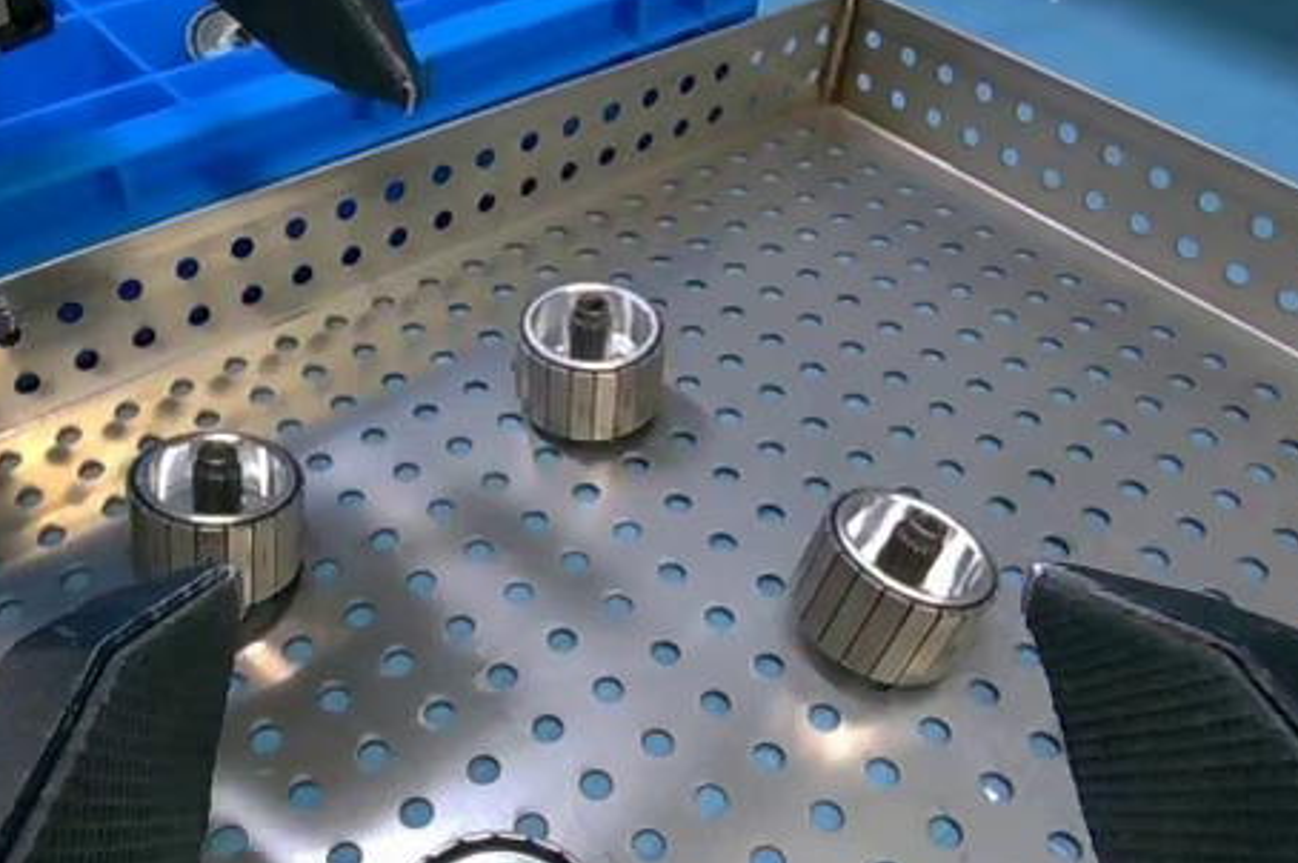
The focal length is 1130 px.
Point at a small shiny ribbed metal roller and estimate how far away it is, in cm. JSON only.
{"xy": [896, 584], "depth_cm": 20.8}
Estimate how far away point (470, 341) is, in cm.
30.1
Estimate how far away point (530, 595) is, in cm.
24.3
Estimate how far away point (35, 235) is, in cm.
27.1
